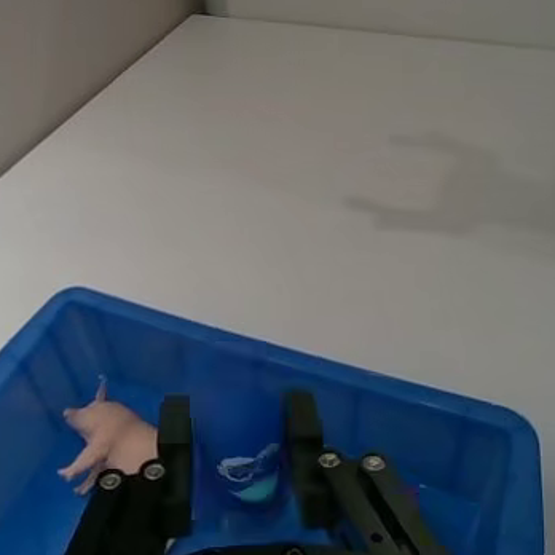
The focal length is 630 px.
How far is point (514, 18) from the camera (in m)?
0.617
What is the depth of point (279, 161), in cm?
53.2
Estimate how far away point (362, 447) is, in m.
0.301
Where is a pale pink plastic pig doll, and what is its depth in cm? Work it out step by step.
Position in the image: (122, 440)
Opposite edges: (59, 474), (134, 414)
Size in pixels = sqrt((134 - 59)^2 + (474 - 414)^2) = 96 px
Actual size: about 4.6 cm
Distance = focal length * actual size / size in pixels = 630 * 4.6 / 96 = 30.2 cm
